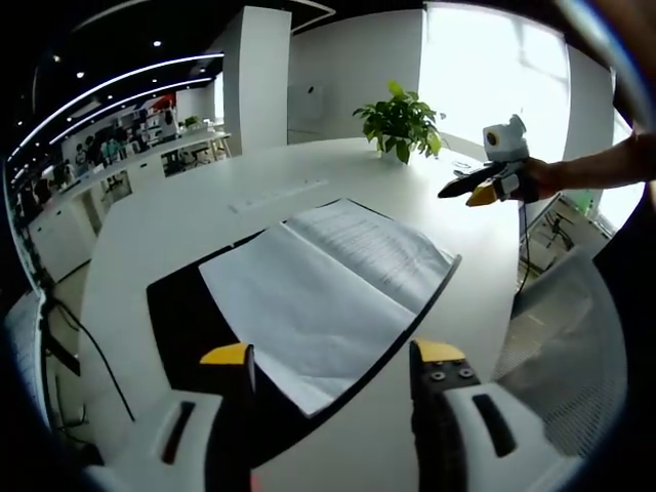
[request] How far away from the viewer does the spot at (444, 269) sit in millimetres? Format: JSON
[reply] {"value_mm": 324}
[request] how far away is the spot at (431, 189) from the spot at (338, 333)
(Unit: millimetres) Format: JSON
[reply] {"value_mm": 606}
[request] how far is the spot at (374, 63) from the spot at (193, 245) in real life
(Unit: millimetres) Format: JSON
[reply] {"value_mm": 2967}
